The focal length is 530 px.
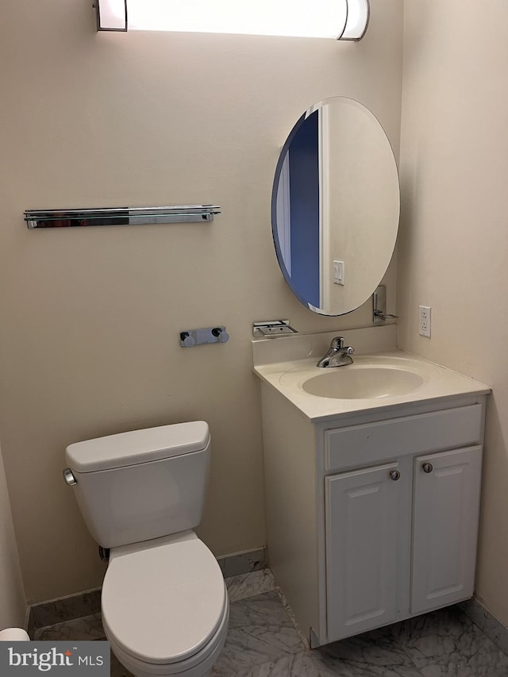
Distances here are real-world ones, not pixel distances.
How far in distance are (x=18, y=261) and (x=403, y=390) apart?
1.33 m

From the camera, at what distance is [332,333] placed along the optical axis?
6.56 feet

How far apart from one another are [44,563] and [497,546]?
4.95ft

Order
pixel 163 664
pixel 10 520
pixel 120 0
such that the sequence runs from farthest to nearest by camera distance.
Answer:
1. pixel 10 520
2. pixel 120 0
3. pixel 163 664

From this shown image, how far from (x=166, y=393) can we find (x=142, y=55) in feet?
3.57

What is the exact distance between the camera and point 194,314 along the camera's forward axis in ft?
6.01

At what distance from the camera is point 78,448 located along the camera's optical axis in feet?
5.45

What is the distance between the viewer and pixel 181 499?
170 cm

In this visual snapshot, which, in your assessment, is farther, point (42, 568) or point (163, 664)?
point (42, 568)

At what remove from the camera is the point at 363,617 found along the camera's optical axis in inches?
65.0

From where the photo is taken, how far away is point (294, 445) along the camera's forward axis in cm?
165

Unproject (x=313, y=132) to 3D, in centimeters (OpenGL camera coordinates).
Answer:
(20, 70, -180)

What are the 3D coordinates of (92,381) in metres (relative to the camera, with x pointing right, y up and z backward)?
(-0.54, -0.14, -1.77)

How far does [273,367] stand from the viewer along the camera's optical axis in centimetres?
192

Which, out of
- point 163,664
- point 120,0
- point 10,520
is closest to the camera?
point 163,664

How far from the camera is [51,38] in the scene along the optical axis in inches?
60.9

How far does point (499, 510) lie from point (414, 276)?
83cm

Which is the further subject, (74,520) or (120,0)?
(74,520)

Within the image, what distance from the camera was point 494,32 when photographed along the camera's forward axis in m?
1.46

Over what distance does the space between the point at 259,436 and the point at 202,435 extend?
0.35 metres

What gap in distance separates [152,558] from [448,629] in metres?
1.04

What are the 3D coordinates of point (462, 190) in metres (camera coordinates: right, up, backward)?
(0.65, 0.46, -1.65)
